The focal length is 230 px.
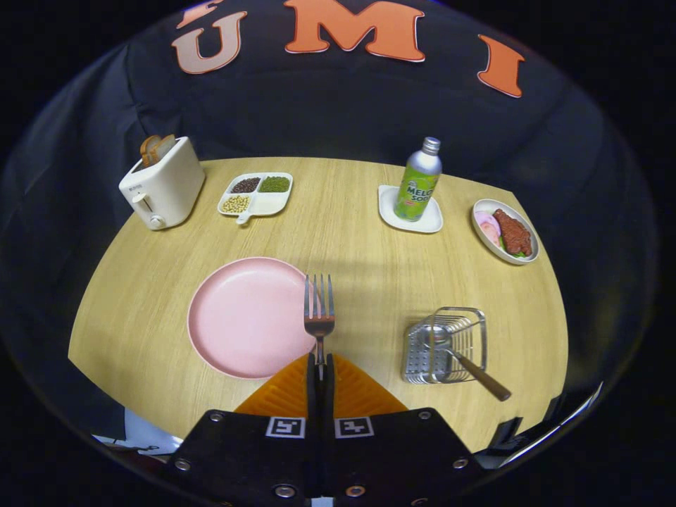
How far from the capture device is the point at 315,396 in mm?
85

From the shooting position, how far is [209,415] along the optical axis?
55mm

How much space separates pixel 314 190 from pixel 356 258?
0.224 metres

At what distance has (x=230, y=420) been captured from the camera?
0.055 m

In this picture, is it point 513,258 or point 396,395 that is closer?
point 396,395

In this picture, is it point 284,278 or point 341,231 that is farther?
point 341,231

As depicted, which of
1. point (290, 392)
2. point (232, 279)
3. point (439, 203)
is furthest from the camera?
point (439, 203)

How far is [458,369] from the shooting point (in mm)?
264

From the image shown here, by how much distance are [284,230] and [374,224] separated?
0.172m

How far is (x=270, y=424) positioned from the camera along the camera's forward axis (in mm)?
57

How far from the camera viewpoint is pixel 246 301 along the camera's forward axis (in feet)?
1.062

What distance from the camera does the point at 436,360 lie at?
272 millimetres

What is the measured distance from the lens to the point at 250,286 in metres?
0.338

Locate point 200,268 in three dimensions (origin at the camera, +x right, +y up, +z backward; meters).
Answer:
(-0.244, -0.029, -0.359)

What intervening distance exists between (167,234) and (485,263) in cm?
67.4

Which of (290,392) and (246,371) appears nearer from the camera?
(290,392)

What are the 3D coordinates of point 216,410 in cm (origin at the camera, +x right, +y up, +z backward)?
(-4.5, -7.0, -5.9)

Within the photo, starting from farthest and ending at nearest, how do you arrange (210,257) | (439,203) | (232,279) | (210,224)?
(439,203), (210,224), (210,257), (232,279)

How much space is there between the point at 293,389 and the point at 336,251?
1.049 ft

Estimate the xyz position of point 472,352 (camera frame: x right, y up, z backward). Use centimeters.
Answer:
(21.7, -17.4, -28.6)

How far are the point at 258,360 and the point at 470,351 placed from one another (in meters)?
0.316

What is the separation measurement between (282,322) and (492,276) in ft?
1.300

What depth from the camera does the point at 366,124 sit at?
0.577m
